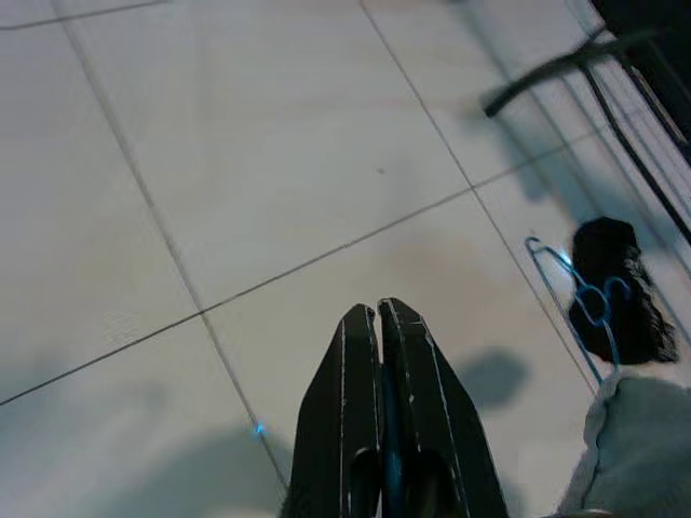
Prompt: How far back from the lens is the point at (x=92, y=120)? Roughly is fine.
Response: Around 29 in.

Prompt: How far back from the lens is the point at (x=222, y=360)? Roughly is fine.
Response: Around 27 in.

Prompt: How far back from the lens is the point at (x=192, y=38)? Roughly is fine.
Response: Around 33 in.

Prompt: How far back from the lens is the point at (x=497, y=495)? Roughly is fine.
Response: Around 3 in.

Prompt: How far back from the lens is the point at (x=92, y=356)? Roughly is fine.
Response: Around 26 in.

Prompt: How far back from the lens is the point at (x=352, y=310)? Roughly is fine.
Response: Around 4 in.

